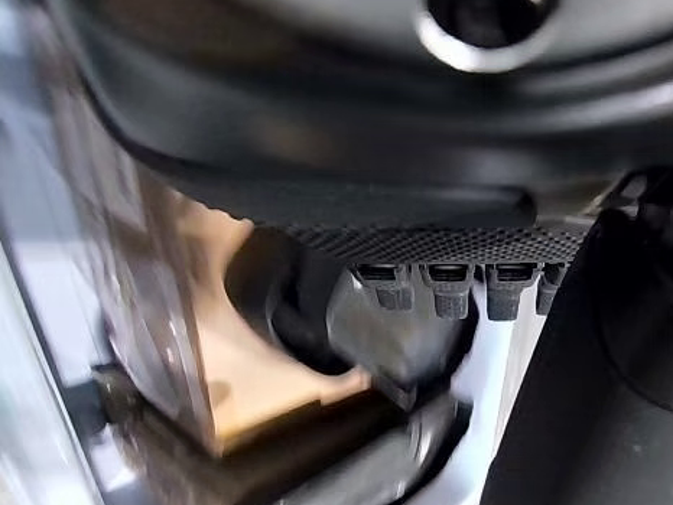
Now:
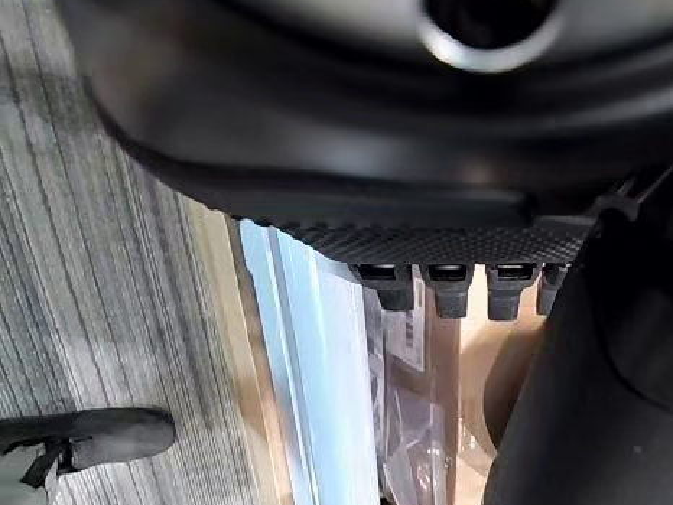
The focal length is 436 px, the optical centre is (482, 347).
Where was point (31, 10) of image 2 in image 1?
out of view
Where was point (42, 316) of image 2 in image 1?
out of view
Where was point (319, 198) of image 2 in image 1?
on the gripper
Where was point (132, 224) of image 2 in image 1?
out of view
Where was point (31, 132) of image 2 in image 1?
out of view
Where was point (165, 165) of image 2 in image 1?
on the gripper
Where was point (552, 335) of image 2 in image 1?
on the gripper
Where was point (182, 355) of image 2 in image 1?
out of view
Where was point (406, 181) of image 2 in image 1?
on the gripper
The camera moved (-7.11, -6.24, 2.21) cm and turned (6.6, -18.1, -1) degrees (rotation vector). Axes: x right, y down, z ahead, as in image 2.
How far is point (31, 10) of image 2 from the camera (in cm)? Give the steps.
In image 1: out of view, so can't triangulate
Estimated depth ≈ 39.7 cm
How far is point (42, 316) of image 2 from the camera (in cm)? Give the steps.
In image 1: out of view, so can't triangulate
Estimated depth ≈ 47.5 cm
